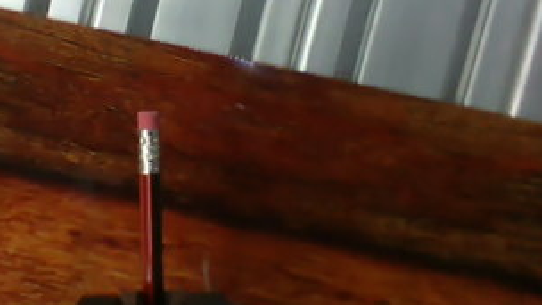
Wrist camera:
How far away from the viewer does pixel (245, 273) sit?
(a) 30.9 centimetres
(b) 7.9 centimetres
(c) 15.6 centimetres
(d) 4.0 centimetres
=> a
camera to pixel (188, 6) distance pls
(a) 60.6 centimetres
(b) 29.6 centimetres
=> b
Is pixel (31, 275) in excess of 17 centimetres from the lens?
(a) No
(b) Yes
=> b
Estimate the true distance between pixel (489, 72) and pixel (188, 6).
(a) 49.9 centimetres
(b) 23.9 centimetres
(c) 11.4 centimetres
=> c
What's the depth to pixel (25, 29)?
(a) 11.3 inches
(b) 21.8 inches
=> a
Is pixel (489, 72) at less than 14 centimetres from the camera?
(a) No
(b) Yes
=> a
